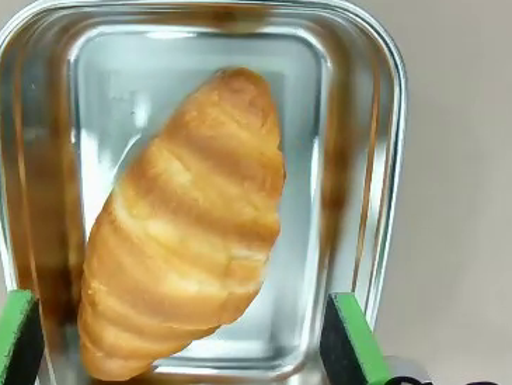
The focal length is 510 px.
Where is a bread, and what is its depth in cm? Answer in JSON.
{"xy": [184, 232], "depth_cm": 16.7}
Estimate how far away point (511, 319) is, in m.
0.224
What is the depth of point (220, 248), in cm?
16.8
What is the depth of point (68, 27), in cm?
17.8
